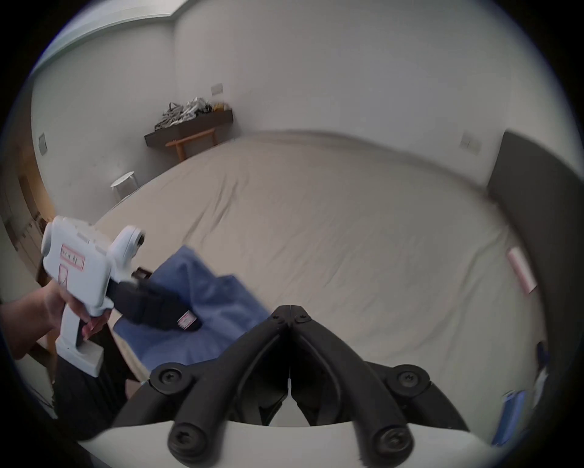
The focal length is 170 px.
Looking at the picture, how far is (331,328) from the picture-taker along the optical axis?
244 millimetres

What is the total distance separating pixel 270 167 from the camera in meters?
0.687

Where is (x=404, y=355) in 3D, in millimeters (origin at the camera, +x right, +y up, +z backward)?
(181, -196, -194)

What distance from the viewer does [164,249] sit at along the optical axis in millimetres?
365

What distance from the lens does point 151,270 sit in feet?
1.041

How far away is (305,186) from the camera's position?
558mm

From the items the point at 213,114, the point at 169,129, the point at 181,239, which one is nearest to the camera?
the point at 181,239

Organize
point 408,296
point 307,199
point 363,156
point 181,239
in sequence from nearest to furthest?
point 408,296, point 181,239, point 307,199, point 363,156

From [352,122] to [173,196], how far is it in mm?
1180

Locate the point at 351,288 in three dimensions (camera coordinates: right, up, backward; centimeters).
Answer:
(10.9, -10.0, -29.4)

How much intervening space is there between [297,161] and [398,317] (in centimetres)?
69.5

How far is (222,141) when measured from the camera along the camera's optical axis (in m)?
1.607

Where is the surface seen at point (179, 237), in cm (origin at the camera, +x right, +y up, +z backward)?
(-30.0, -0.7, -39.8)

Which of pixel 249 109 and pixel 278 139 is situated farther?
pixel 249 109

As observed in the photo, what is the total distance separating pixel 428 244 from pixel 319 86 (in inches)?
47.96

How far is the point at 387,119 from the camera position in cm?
86.9

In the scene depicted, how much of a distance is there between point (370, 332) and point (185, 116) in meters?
1.866

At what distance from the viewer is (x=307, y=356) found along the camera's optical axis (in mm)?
69

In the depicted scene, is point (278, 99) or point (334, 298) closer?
point (334, 298)

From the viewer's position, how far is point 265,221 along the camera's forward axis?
43.5 centimetres

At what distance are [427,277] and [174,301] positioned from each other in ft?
1.497

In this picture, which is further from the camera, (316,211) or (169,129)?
(169,129)

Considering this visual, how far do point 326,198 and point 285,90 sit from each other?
3.741ft
